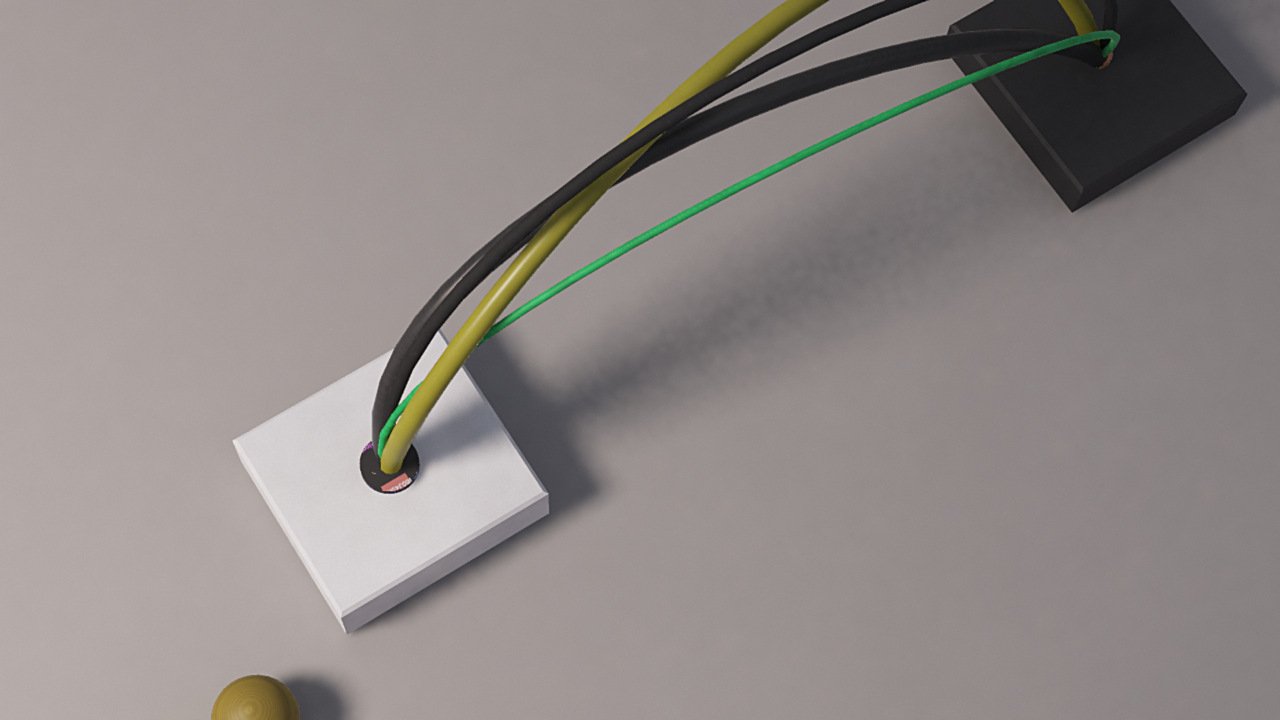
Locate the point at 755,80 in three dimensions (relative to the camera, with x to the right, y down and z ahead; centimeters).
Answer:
(6.5, -15.7, 122.1)

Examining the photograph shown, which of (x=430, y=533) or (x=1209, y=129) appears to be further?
(x=1209, y=129)

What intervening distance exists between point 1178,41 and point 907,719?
1.344 ft

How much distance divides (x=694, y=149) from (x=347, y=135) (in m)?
0.191

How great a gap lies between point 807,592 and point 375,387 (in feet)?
0.800

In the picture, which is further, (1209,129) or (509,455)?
(1209,129)

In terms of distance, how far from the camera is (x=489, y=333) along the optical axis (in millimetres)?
997

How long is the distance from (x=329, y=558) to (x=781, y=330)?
27.2cm

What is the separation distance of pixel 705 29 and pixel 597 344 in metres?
0.202

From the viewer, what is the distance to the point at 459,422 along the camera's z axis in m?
1.101

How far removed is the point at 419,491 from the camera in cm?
108.7

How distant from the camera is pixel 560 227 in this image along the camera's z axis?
973mm

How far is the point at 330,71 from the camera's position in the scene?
121.3 centimetres

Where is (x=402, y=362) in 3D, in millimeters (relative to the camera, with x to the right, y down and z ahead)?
(-110, 1, 1007)

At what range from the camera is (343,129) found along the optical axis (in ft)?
3.939

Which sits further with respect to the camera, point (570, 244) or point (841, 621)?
point (570, 244)

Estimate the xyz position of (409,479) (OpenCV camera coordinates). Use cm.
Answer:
(-11.5, 6.0, 108.4)

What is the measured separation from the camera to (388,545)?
42.38 inches

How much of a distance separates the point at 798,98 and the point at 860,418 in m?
0.209

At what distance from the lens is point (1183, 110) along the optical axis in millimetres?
1191

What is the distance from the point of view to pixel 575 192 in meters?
0.958
